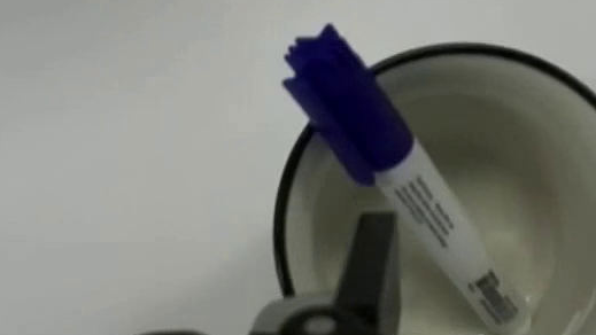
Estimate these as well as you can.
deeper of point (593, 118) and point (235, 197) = point (235, 197)
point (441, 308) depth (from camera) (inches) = 10.5
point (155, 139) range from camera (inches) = 11.8
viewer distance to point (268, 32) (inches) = 11.9
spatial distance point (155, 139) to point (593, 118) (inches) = 6.0
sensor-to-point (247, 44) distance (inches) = 11.9
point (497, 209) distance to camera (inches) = 10.4
